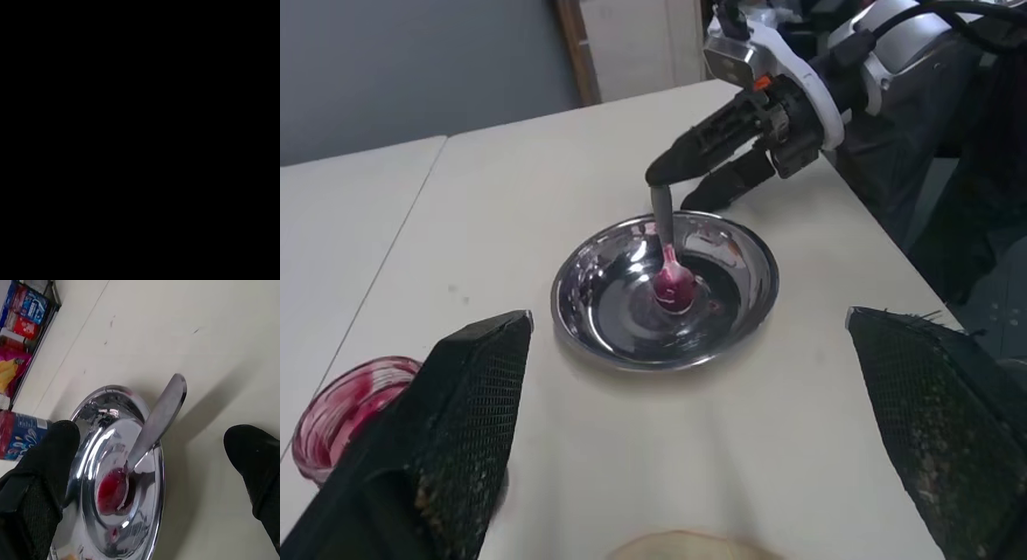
Prompt: What's the range from the camera to the silvery spoon located at [145, 438]? Give it in cm.
Response: 10.7 centimeters

Prompt: Say the depth of the spot at [70, 404]. Give it in cm.
Response: 27.3 centimeters

Prompt: Tell me if the spot at [75, 412] is nearer to the camera than 9.2 centimeters.
Response: no

Prompt: What's the distance to the spot at [25, 327] from the camera position? Give it in cm.
Response: 47.9 centimeters

